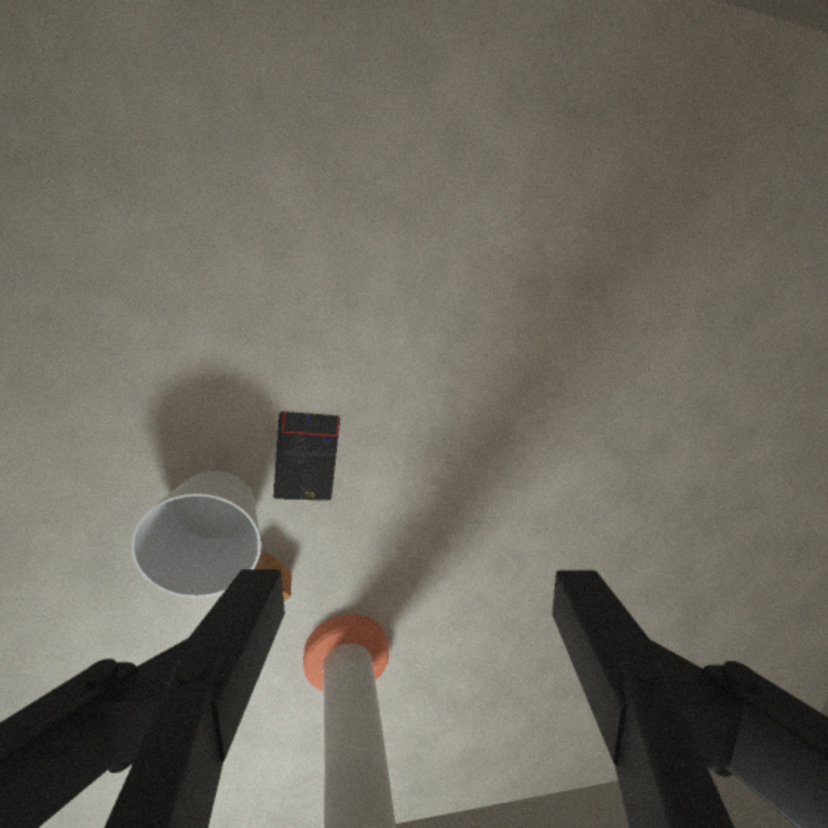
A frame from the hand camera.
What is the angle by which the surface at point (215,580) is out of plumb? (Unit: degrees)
10
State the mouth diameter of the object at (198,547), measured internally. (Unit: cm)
8.8
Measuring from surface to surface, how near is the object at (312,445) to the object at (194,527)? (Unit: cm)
1.6
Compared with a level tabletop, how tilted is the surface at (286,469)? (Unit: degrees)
0
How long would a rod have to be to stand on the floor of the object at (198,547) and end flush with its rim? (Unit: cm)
6.4
